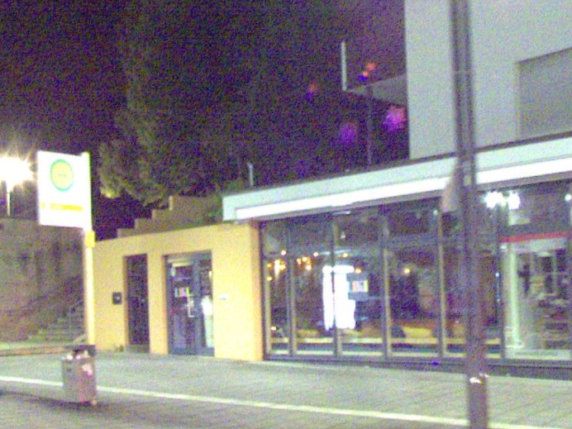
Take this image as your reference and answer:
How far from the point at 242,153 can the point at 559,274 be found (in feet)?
47.3

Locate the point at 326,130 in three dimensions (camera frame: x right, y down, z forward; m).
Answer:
(1.13, -2.36, 24.35)

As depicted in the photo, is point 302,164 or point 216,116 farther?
point 216,116

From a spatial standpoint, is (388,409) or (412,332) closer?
(388,409)

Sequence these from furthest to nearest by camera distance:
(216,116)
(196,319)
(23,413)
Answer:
(216,116), (196,319), (23,413)

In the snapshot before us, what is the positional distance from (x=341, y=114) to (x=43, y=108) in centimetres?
4409

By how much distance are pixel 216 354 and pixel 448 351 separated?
5.13m

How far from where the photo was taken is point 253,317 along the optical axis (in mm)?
16278

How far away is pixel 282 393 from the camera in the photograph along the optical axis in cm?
1156

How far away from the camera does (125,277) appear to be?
19.2 m

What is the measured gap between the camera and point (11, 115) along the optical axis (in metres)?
58.5

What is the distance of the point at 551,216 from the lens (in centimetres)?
1426

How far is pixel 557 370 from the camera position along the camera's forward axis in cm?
1245

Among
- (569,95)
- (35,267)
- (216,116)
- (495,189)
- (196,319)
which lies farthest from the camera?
(216,116)

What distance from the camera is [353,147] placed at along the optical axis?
25.6 m

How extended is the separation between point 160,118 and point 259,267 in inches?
587

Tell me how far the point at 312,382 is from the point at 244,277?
430cm

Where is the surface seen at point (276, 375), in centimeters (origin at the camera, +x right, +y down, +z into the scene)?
(-18, 262, 1367)

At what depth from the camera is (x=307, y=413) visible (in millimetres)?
9619

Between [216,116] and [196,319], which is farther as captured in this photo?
[216,116]

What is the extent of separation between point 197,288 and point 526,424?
9927 mm

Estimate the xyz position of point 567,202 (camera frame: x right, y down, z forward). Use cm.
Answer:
(407, -14, 1250)

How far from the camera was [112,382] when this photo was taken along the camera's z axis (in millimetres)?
13080
